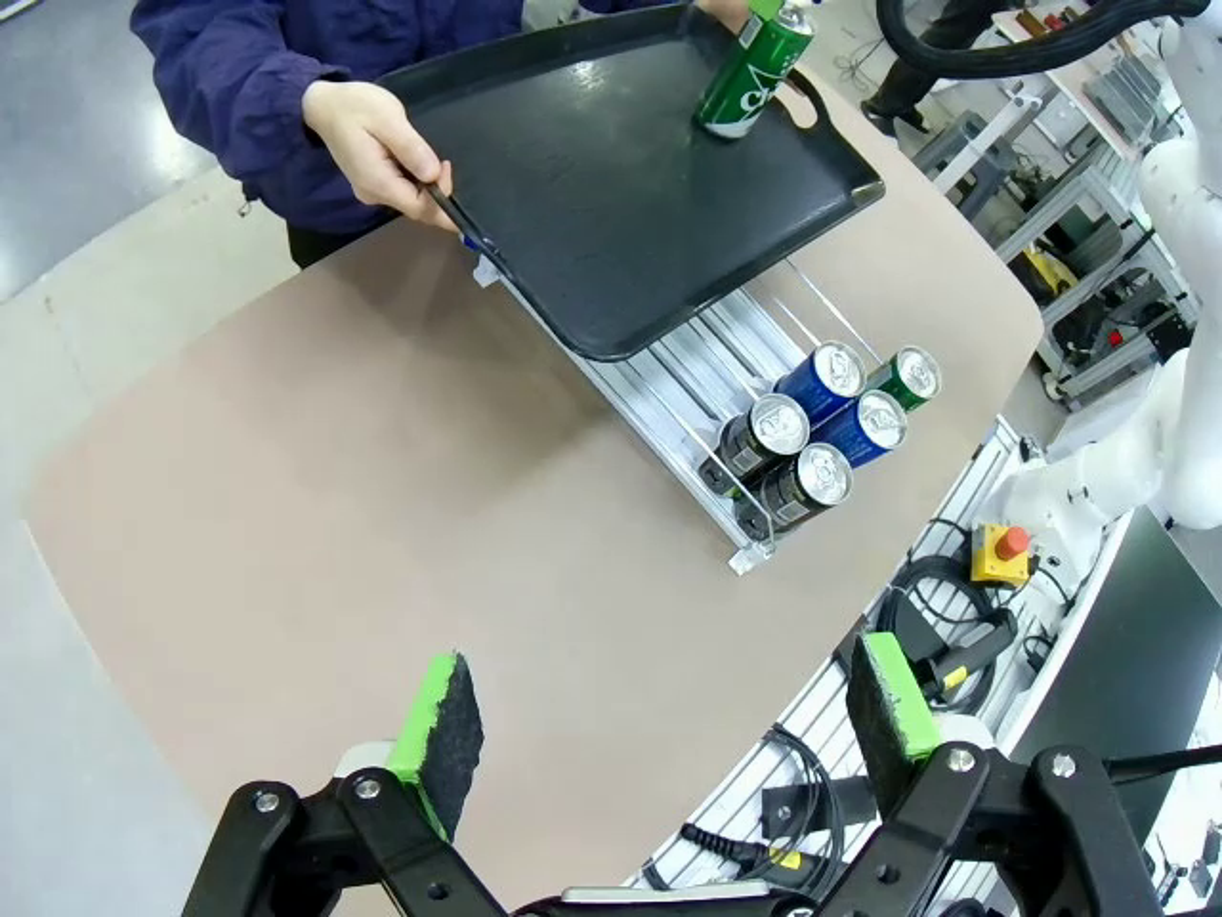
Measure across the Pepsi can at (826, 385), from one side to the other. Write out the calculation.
Actual size ≈ 4.9 cm
Edge pixels: (805, 360), (843, 405)
Size in the image = √((843 − 805)² + (405 − 360)²) = 59 px
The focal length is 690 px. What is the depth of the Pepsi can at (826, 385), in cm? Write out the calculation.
Distance from the camera = focal length × actual size / size in the image = 690 × 4.9 / 59 = 57.3 cm
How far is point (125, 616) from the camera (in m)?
0.451
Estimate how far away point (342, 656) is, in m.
0.498
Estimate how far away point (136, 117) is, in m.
1.550
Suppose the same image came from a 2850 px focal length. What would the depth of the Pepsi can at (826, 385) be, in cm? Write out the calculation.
Distance from the camera = focal length × actual size / size in the image = 2850 × 4.9 / 59 = 236.7 cm
